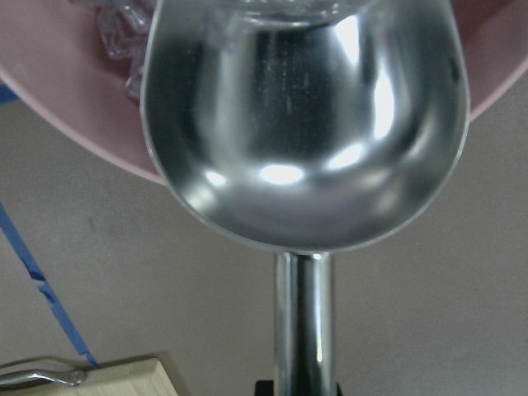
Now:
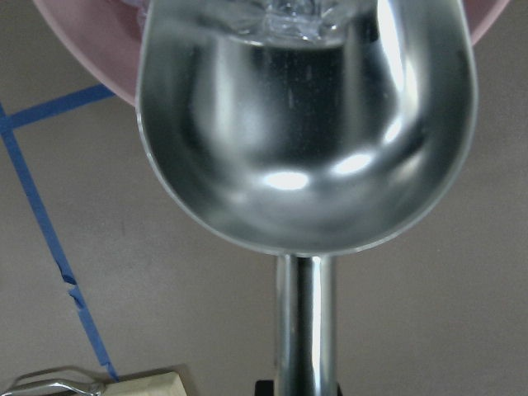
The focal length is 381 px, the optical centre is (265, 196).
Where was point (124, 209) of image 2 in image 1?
[91, 206]
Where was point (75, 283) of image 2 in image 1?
[44, 279]
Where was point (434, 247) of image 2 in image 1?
[413, 240]
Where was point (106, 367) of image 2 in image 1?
[84, 356]
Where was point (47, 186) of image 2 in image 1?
[2, 182]
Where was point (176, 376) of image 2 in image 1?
[158, 363]
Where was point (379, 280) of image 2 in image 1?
[359, 271]
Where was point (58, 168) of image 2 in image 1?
[13, 163]
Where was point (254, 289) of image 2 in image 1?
[234, 282]
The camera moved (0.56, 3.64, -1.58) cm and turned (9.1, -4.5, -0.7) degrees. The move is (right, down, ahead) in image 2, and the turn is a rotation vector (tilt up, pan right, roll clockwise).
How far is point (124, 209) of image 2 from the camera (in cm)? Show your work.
In image 1: (91, 206)
Lens distortion: small
Without the rotation = (91, 206) rotated by (-9.1, 4.5, 0.7) degrees = (123, 264)
Shift in y = 264 - 209 = 55 px
Pixels from centre = 264 - 196 = 68 px
Depth = (focal length * move down - pixels from centre * move ahead) / shift = (381 * 3.64 - 68 * (-1.58)) / 55 = (1386.84 - (-107.44)) / 55 = 1494.28 / 55 = 27.2 cm
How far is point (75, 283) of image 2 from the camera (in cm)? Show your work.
In image 1: (44, 279)
Lens distortion: small
Without the rotation = (44, 279) rotated by (-9.1, 4.5, 0.7) degrees = (72, 338)
Shift in y = 338 - 283 = 55 px
Pixels from centre = 338 - 196 = 142 px
Depth = (focal length * move down - pixels from centre * move ahead) / shift = (381 * 3.64 - 142 * (-1.58)) / 55 = (1386.84 - (-224.36)) / 55 = 1611.2 / 55 = 29.3 cm
